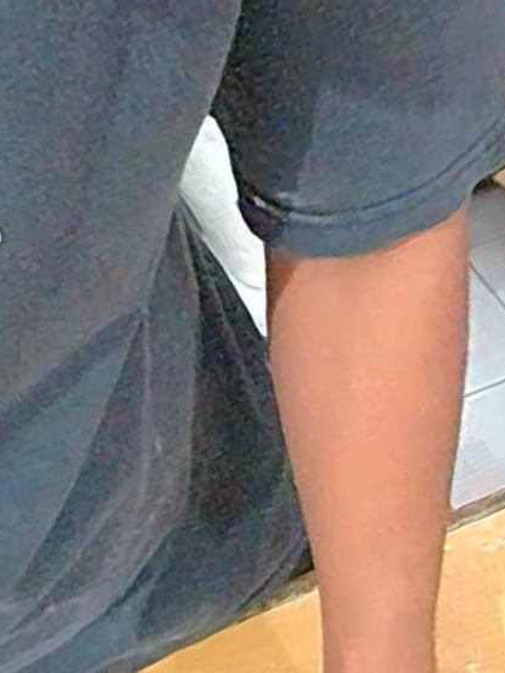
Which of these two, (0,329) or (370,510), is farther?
(370,510)

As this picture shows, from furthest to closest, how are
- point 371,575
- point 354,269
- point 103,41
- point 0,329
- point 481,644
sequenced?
point 481,644, point 371,575, point 354,269, point 0,329, point 103,41

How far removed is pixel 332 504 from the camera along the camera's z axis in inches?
15.76

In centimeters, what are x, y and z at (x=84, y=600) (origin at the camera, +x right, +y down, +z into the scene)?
(-6.7, 10.5, 34.9)

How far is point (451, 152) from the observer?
32.4cm

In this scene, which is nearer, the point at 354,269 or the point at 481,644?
the point at 354,269

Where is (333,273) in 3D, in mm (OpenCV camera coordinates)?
(32, -25, 362)

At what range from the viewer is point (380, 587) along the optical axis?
0.396 m

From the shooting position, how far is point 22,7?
6.94 inches

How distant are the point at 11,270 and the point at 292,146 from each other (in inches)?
4.75

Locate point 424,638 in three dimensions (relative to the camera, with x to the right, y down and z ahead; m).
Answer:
(0.084, 0.147, 0.432)

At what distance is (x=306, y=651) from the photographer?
559 mm

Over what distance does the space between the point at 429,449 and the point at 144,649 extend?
18.8 cm

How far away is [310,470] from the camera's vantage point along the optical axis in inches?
16.08

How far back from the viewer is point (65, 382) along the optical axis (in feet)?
0.878

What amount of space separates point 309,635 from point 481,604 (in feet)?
0.388

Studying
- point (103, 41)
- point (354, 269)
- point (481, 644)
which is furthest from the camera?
point (481, 644)

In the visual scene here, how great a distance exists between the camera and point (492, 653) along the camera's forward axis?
568 mm

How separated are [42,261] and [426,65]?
0.477ft

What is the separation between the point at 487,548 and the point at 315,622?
0.441 ft

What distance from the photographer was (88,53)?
192 millimetres

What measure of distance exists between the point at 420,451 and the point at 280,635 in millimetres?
239

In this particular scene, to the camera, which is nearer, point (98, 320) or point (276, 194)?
point (98, 320)
